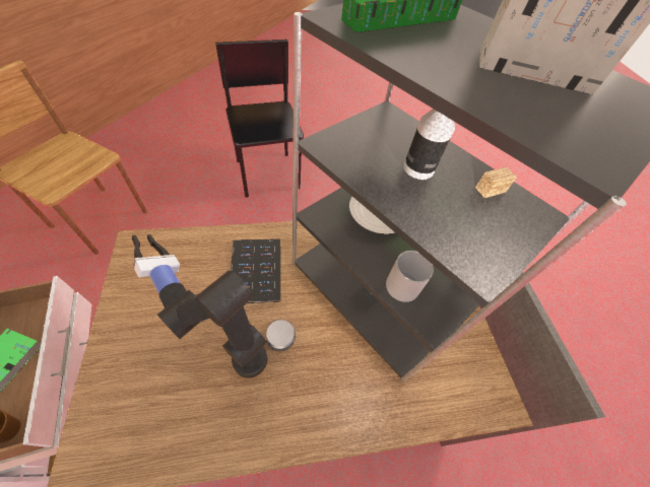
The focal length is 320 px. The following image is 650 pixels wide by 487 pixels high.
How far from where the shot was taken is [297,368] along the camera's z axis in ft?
2.901

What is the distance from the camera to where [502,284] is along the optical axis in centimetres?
52.0

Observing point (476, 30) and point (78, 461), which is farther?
point (78, 461)

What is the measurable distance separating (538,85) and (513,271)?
0.281 meters

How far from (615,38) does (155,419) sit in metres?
1.088

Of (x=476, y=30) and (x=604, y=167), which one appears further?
(x=476, y=30)

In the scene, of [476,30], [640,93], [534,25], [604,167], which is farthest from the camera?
[476,30]

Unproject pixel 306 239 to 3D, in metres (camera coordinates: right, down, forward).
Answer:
(-0.067, -0.013, 1.141)

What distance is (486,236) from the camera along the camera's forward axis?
57.6 centimetres

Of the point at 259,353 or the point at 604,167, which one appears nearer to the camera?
the point at 604,167

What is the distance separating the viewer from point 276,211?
2245 millimetres

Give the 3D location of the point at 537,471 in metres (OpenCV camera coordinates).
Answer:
(0.977, 1.047, 1.477)

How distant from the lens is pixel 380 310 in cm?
98.8

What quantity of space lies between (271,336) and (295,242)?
0.278m

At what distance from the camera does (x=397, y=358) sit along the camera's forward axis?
2.976 feet

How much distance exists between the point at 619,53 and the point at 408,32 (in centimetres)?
26.4

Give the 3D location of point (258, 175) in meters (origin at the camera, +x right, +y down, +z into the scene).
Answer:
(-0.504, -0.520, 2.439)

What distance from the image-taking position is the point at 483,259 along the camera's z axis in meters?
0.546

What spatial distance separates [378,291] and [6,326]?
1.314m

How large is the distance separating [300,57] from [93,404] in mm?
921

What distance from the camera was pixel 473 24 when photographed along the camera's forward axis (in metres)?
0.531

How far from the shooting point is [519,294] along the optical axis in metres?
0.950

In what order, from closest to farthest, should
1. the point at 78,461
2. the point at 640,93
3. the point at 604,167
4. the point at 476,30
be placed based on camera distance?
the point at 604,167 < the point at 640,93 < the point at 476,30 < the point at 78,461
